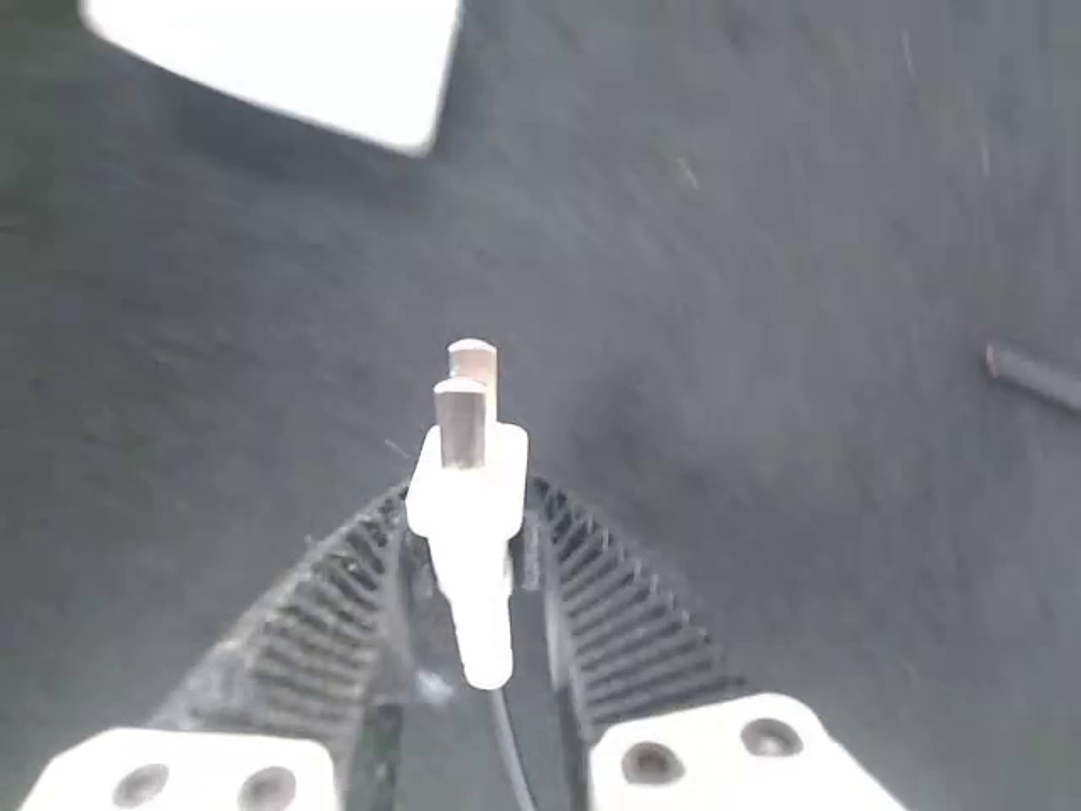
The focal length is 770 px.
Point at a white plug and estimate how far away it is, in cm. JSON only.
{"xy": [467, 490], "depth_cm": 11.1}
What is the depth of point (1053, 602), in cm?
16.9
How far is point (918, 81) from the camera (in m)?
0.147
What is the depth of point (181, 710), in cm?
8.0
